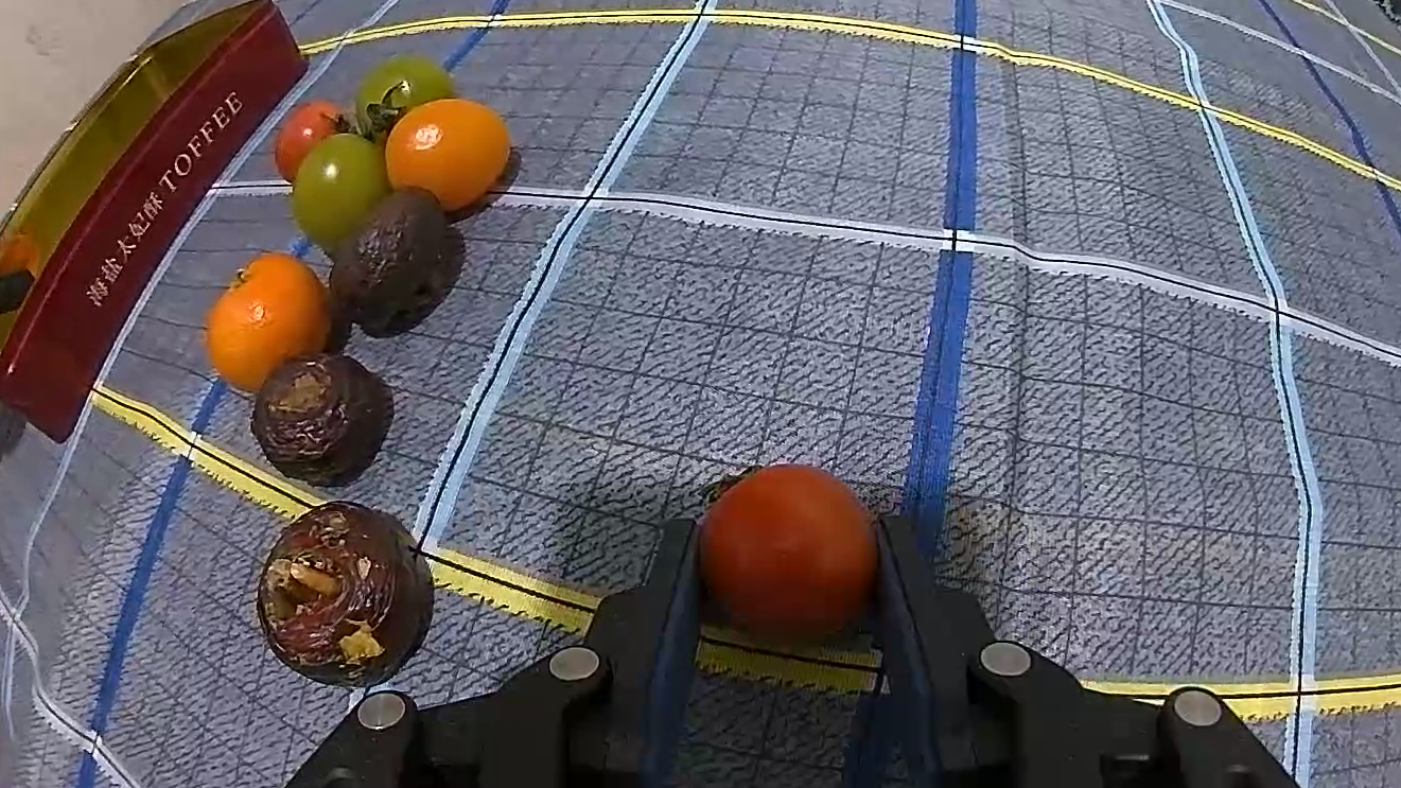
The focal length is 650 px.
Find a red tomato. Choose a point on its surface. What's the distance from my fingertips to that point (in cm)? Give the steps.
Where the fingertips would meet: pixel (789, 551), depth ≈ 12.9 cm
Red tomato: pixel (788, 547), depth ≈ 10.3 cm
Forward = object depth - fingertip depth = 10.3 - 12.9 = -2.6 cm
Right of the fingertips ≈ 0.0 cm
Down from the fingertips ≈ -0.8 cm
Distance = √(forward² + right² + down²) = √((-2.6)² + 0.0² + (-0.8)²) = 2.7 cm
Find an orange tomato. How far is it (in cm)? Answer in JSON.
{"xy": [445, 150], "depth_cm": 15.9}
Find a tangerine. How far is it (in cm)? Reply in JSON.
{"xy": [264, 318], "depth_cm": 12.7}
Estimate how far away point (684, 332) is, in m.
0.155
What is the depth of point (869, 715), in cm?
10.9
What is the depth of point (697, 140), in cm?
19.2
